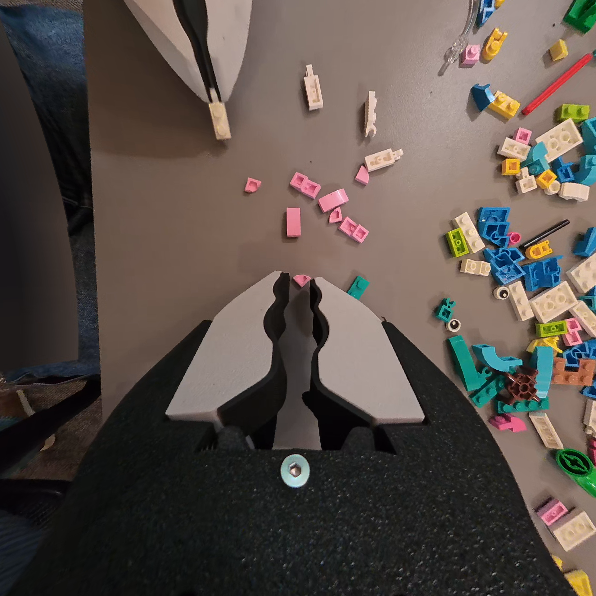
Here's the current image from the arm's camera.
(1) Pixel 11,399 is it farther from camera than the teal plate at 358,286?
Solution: Yep.
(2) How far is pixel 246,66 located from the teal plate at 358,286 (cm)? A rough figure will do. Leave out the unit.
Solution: 14
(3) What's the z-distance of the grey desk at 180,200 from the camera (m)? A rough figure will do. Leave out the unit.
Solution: 0.15
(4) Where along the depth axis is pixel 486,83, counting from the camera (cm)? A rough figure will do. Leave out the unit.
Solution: 15
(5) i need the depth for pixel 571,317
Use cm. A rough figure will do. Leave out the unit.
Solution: 16
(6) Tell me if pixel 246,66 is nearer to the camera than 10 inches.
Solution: Yep.
